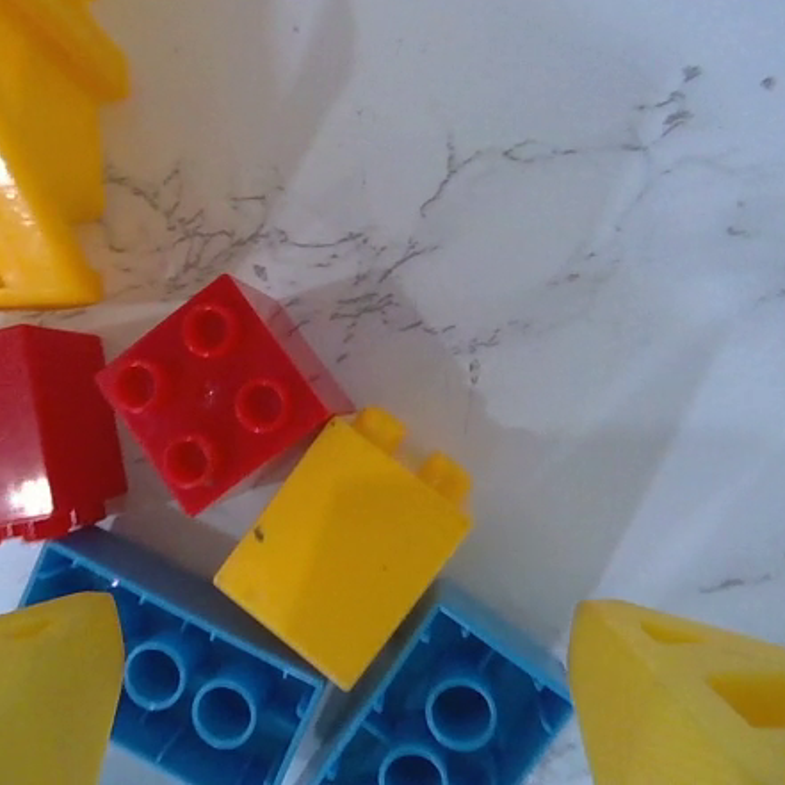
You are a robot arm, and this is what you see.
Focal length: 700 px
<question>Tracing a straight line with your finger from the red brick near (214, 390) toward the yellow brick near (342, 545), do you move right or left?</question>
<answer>right</answer>
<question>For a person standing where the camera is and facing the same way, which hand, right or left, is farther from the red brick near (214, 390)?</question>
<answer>right</answer>
